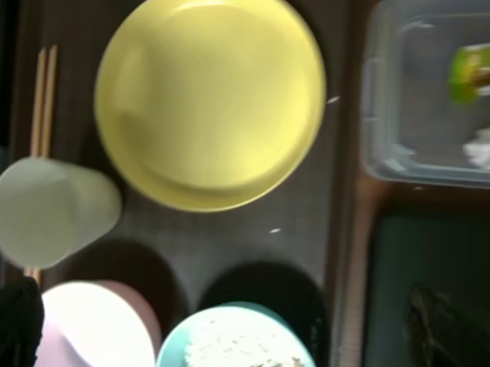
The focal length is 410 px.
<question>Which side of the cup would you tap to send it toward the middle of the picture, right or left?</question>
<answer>Left</answer>
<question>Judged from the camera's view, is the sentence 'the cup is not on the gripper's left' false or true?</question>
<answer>False</answer>
